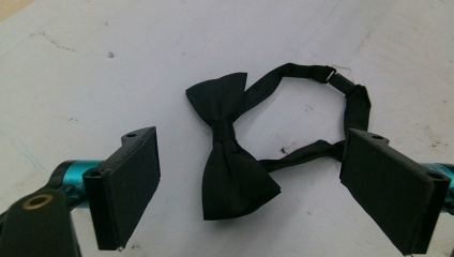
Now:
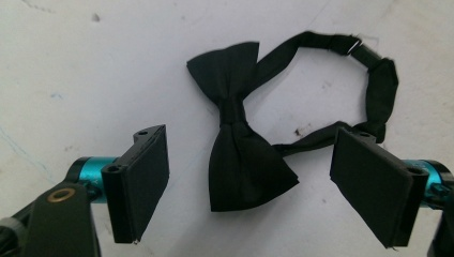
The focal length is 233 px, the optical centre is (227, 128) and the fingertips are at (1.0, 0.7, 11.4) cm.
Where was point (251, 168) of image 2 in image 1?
[239, 180]
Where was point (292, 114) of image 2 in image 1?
[278, 134]
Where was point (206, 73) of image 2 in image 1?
[201, 99]
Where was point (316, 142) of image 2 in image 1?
[299, 158]
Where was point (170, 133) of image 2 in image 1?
[170, 150]
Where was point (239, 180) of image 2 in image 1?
[228, 191]
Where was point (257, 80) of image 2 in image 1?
[246, 105]
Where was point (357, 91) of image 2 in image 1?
[336, 114]
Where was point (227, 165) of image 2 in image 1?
[218, 178]
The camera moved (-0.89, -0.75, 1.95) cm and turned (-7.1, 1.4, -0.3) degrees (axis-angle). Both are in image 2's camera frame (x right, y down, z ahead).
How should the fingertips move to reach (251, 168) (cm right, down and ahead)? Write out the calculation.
In image 1: (239, 180)
Lens distortion: small
With the camera's turn undone = (239, 180) rotated by (7.1, -1.4, 0.3) degrees = (233, 150)
Disparity in x = 233 − 251 = -18 px
Pixels from centre = 233 − 227 = 6 px
Depth = (focal length × move right − pixels from centre × move ahead) / disparity = (233 × (-0.89) − 6 × 1.95) / (-18) = (-207.37 − 11.7) / (-18) = -219.07 / (-18) = 12.2 cm
Right of the camera = (x − centre x) × depth / focal length = (251 − 227) × 12.2 / 233 = 1.3 cm
Down from the camera = (y − centre y) × depth / focal length = (168 − 128) × 12.2 / 233 = 2.1 cm
Offset = (right, down, depth) − fingertips = (1.3, 2.1, 12.2) − (1.0, 0.7, 11.4) = (0.3, 1.4, 0.8) cm
Between the fingers? maybe
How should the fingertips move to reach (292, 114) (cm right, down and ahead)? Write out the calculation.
In image 1: (278, 134)
Lens distortion: small
With the camera's turn undone = (278, 134) rotated by (7.1, -1.4, 0.3) degrees = (272, 105)
Disparity in x = 272 − 292 = -20 px
Pixels from centre = 272 − 227 = 45 px
Depth = (focal length × move right − pixels from centre × move ahead) / disparity = (233 × (-0.89) − 45 × 1.95) / (-20) = (-207.37 − 87.75) / (-20) = -295.12 / (-20) = 14.8 cm
Right of the camera = (x − centre x) × depth / focal length = (292 − 227) × 14.8 / 233 = 4.1 cm
Down from the camera = (y − centre y) × depth / focal length = (114 − 128) × 14.8 / 233 = -0.9 cm
Offset = (right, down, depth) − fingertips = (4.1, -0.9, 14.8) − (1.0, 0.7, 11.4) = (3.1, -1.6, 3.4) cm
Between the fingers? no
